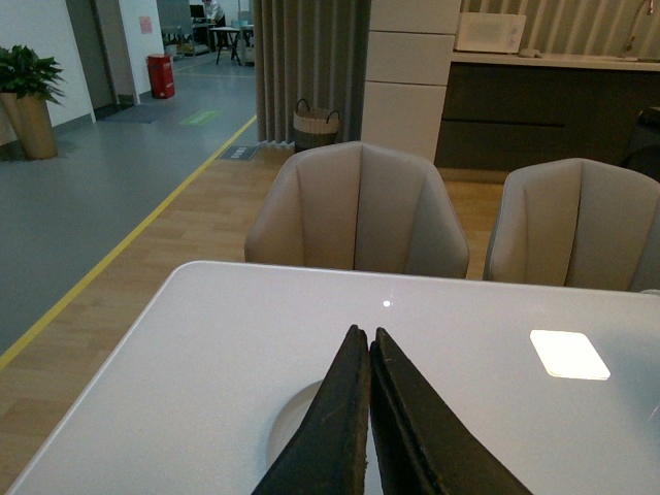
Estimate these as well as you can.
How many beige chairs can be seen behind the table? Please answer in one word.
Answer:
Two
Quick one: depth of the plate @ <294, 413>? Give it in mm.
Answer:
484
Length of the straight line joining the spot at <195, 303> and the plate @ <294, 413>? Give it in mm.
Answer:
315
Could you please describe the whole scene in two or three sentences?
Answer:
A white table with a pale round object on it stands in the foreground, partly hidden by the dark jaws of a gripper. Padded beige seats are on the far side of the table, with a wooden floor, a curtain, a basket and dark cabinets behind them. To the left, a yellow line separates the wooden floor from a grey-green floor, where there is a potted plant and a red bin-like object.
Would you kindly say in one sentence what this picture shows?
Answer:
The picture shows a gripper's dark jaws over a white table in an indoor space that looks like a home-style area set up inside a larger room.
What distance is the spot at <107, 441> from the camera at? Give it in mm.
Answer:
476
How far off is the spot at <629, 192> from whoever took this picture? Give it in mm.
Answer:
847
